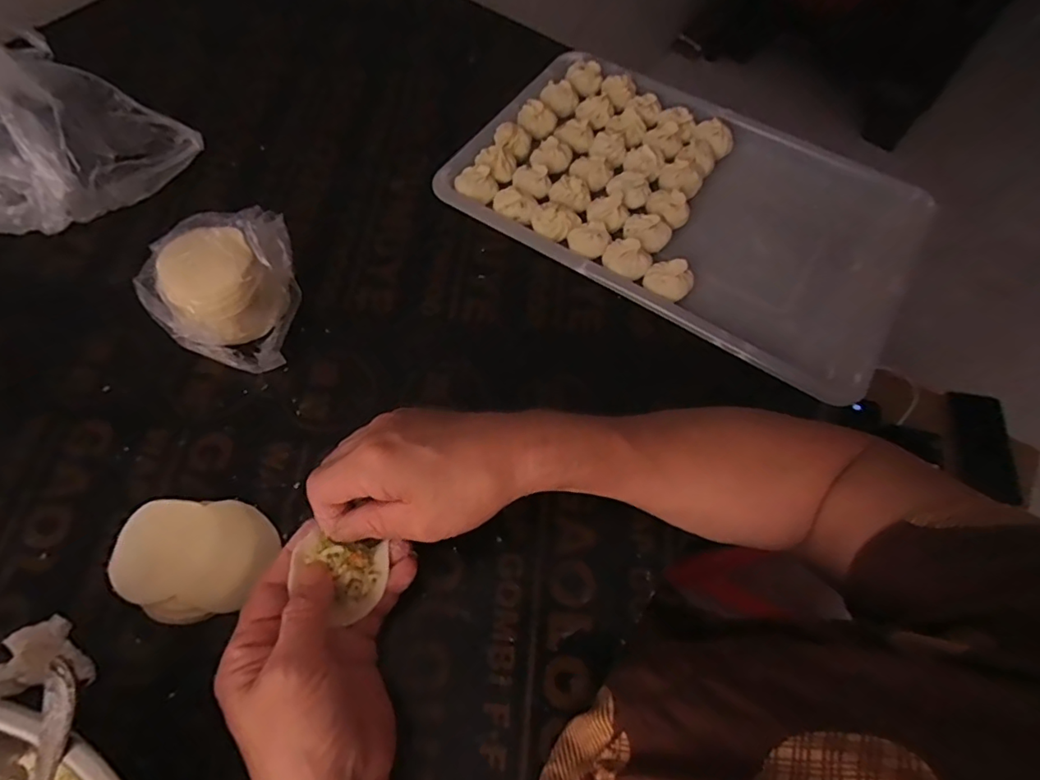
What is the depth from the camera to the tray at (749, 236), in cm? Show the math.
Edges: (500, 110), (898, 309)
True size parallel to the image plane ≈ 37.7 cm
Apparent size = √((898 − 500)² + (309 − 110)²) = 445 px
Focal length ≈ 550 px
Depth = focal length × true size ÷ apparent size = 550 × 37.7 ÷ 445 = 46.6 cm
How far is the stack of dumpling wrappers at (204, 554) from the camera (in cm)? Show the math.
Edges: (110, 555), (277, 555)
True size parallel to the image plane ≈ 10.0 cm
Apparent size = 277 − 110 = 167 px
Depth = focal length × true size ÷ apparent size = 550 × 10.0 ÷ 167 = 32.9 cm
